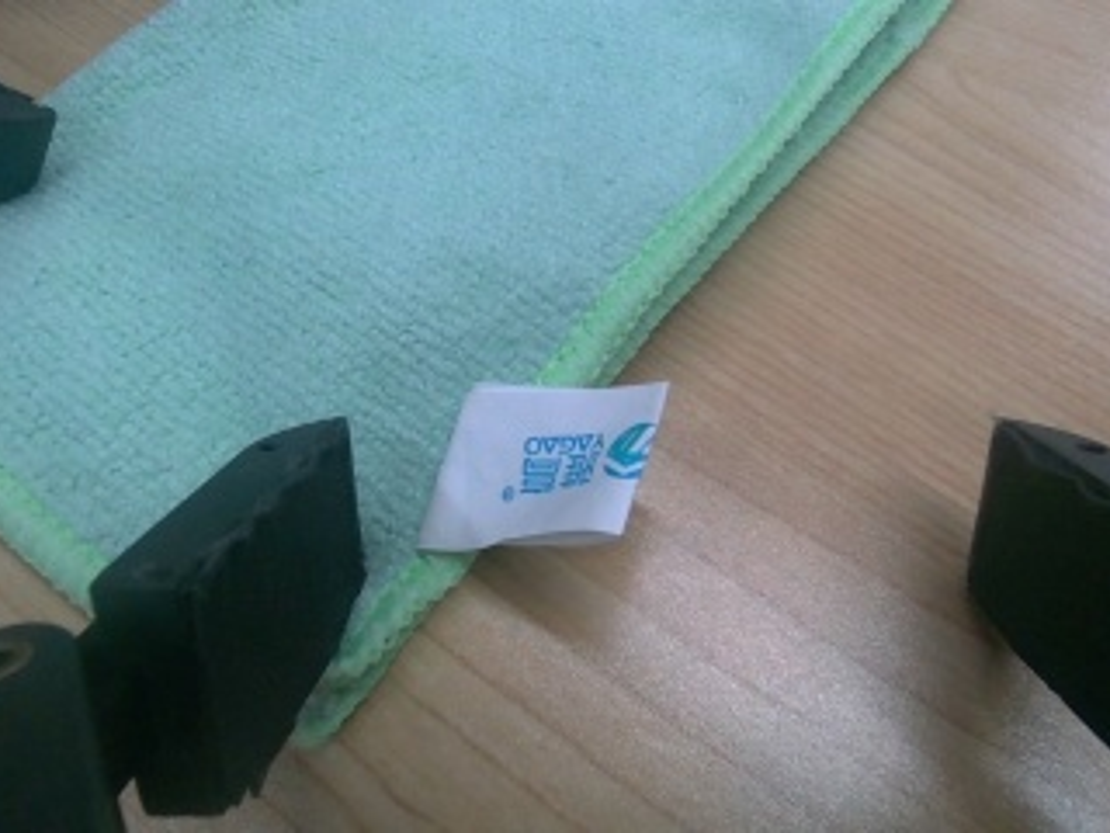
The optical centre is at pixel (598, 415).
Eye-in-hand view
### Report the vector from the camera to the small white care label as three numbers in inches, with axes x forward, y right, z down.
(3.5, -0.2, 0.1)

